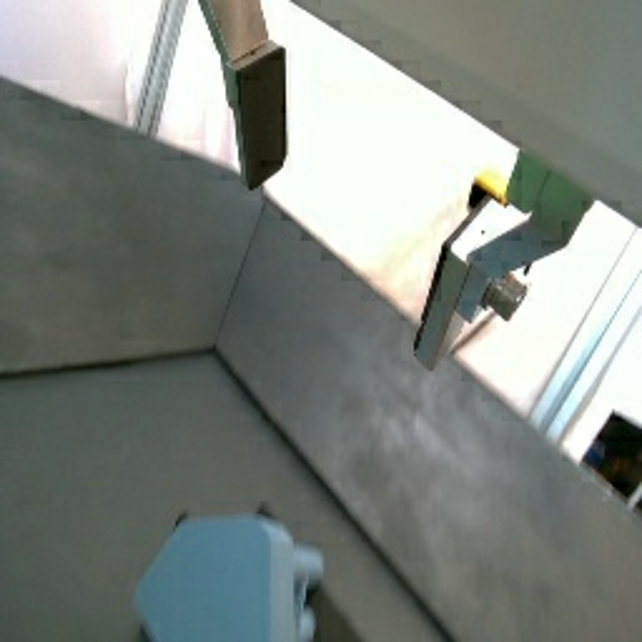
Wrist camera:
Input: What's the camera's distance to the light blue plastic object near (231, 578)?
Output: 6.7 in.
